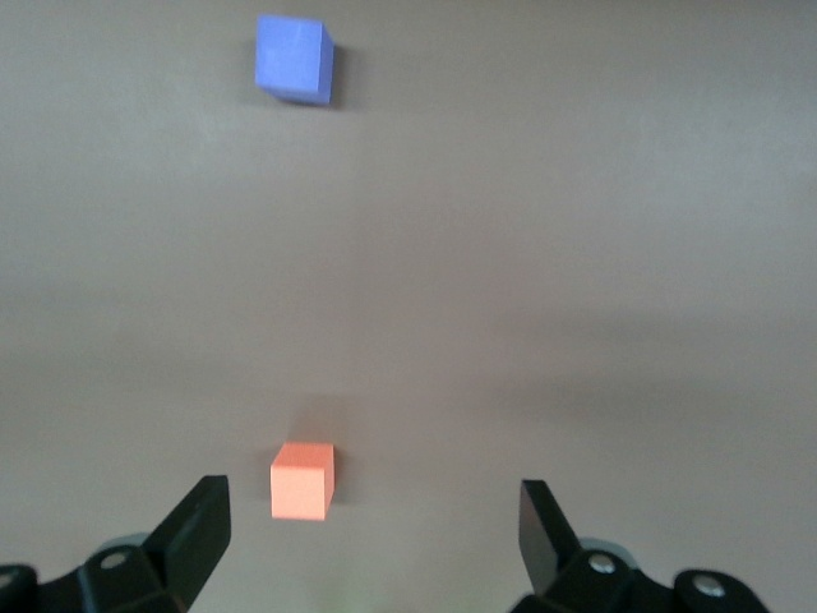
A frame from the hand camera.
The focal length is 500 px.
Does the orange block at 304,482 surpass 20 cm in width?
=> Nope
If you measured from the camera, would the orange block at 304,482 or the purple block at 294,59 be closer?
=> purple block
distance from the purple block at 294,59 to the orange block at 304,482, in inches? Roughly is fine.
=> 17
